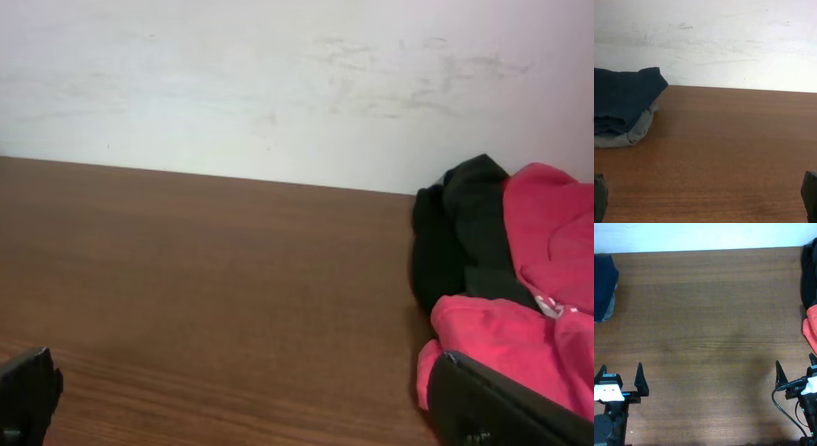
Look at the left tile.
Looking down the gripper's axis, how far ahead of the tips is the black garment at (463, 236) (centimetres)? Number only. 33.0
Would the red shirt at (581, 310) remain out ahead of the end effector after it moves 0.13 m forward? Yes
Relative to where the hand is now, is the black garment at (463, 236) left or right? right
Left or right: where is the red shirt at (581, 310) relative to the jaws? right
